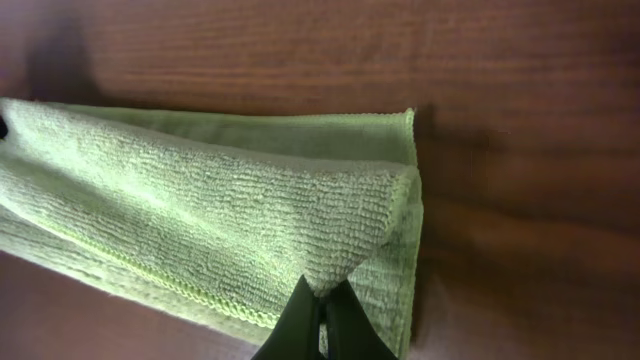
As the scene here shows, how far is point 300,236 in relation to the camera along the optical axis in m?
0.109

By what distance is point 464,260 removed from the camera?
13.1 cm

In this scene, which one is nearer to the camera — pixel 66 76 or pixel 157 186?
pixel 157 186

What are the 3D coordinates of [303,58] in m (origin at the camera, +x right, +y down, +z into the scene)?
(-0.008, -0.067, 0.179)

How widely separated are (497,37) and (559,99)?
0.124 feet

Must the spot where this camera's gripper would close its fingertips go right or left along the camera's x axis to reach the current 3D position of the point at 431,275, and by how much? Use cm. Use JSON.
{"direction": "right", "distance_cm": 4.8}

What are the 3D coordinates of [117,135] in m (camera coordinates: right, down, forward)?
(-0.110, -0.024, 0.177)

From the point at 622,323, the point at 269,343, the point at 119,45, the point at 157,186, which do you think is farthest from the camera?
the point at 119,45

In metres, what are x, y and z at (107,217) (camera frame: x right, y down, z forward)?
(-0.119, 0.022, 0.183)

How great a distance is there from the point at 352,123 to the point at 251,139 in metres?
0.058

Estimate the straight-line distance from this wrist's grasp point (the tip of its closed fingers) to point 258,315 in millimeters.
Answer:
59

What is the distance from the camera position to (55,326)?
211mm

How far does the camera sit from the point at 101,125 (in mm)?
186

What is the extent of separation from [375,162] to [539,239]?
0.069 m

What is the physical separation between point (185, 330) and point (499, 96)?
0.631 ft

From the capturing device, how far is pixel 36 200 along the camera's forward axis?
0.635 ft

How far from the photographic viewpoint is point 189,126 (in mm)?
198

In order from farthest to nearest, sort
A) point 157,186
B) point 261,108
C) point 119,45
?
1. point 119,45
2. point 261,108
3. point 157,186

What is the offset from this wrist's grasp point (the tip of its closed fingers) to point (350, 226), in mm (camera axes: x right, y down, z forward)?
(11, -20, 8)

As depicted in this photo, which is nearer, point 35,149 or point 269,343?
point 269,343

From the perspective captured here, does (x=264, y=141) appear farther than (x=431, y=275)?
Yes

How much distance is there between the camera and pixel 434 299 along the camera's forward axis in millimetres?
132

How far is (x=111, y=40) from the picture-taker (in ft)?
0.829

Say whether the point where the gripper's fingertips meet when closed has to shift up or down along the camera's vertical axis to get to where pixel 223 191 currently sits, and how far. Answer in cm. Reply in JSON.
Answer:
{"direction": "up", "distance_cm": 2.9}

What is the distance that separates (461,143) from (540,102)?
3.4cm

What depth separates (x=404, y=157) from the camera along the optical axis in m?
0.145
